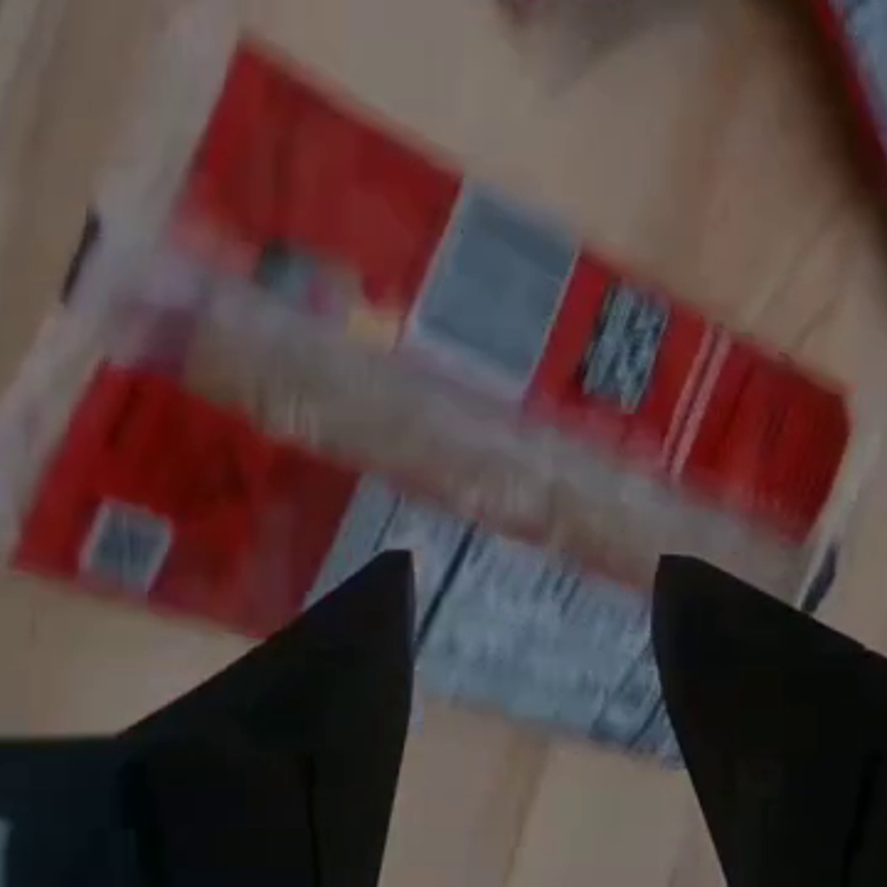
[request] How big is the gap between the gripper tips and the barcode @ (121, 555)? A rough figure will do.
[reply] 8 cm.
